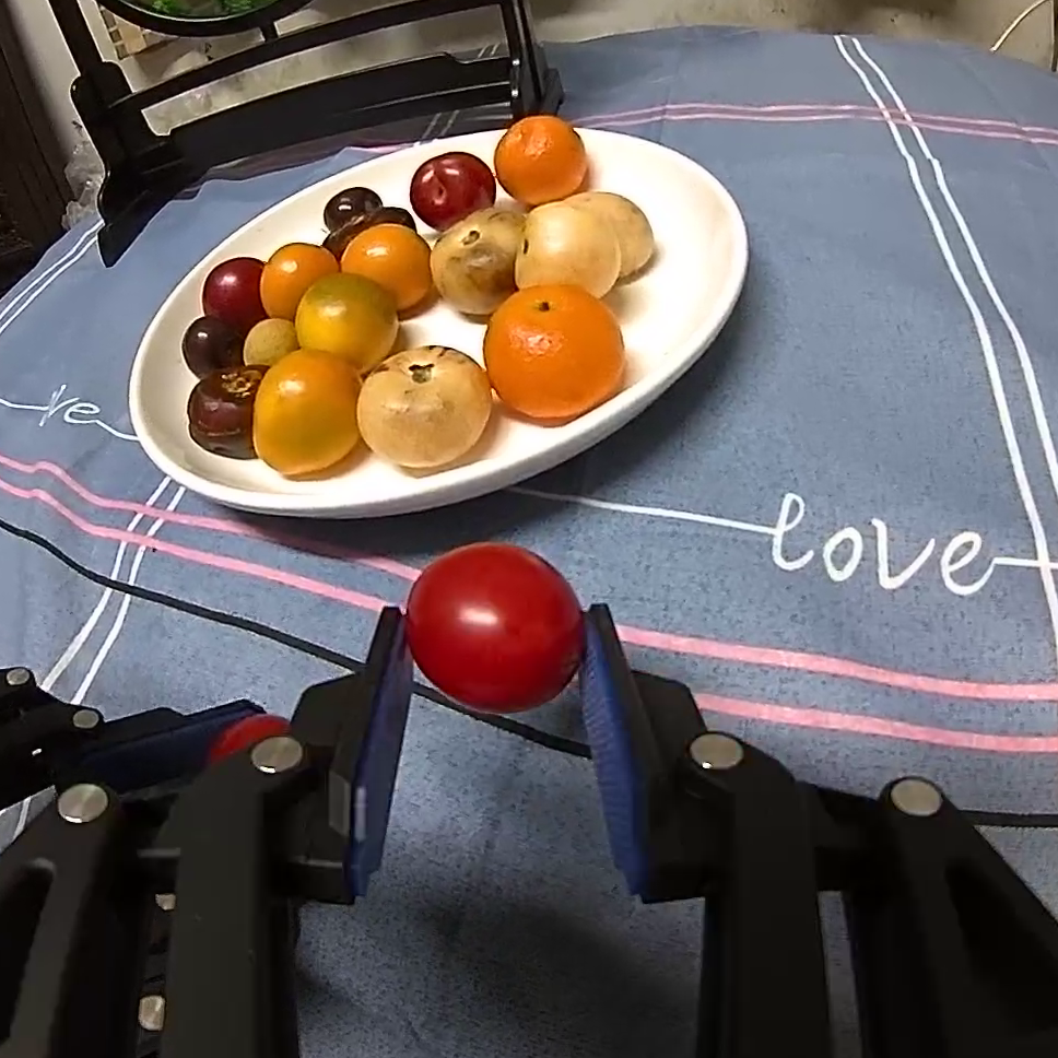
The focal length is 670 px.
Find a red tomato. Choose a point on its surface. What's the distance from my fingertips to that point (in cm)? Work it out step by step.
Where the fingertips would meet: at (505, 641), depth ≈ 12.9 cm
Red tomato: at (493, 619), depth ≈ 10.4 cm
Ahead = object depth - fingertip depth = 10.4 - 12.9 = -2.5 cm
Right of the fingertips ≈ -0.2 cm
Down from the fingertips ≈ -1.1 cm
Total distance = sqrt(ahead^2 + right^2 + down^2) = sqrt((-2.5)^2 + (-0.2)^2 + (-1.1)^2) = 2.7 cm
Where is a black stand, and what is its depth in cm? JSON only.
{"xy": [153, 164], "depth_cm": 46.6}
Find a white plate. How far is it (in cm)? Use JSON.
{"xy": [657, 313], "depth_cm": 24.0}
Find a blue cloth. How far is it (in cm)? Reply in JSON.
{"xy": [1009, 500], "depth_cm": 15.3}
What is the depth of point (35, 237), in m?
1.238
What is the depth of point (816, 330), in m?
0.215
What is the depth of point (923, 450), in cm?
17.3
